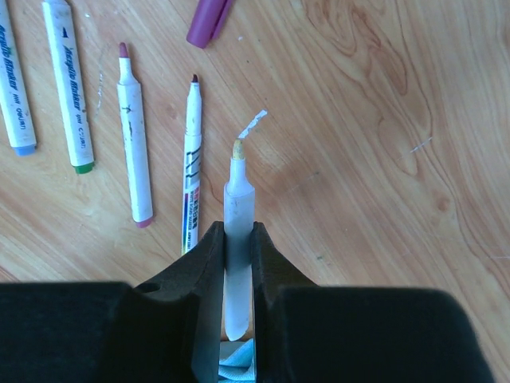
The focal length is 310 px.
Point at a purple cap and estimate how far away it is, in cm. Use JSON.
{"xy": [211, 12], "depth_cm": 15.1}
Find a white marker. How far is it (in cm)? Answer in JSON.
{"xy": [59, 25], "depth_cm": 15.6}
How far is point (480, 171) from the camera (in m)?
0.191
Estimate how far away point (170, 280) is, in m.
0.079
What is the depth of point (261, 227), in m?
0.135
